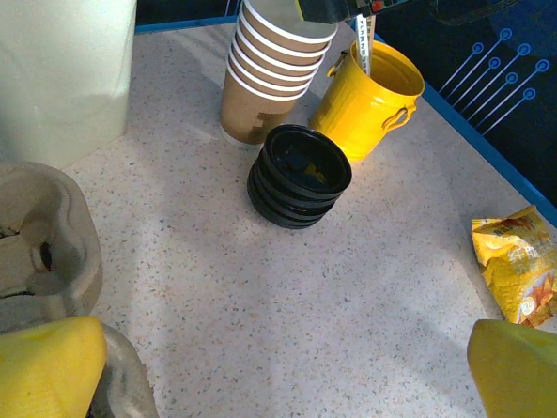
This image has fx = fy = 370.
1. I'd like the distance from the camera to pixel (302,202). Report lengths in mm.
330 mm
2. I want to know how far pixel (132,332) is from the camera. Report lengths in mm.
281 mm
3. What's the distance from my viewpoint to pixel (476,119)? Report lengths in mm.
639 mm
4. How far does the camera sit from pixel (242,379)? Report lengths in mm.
290 mm
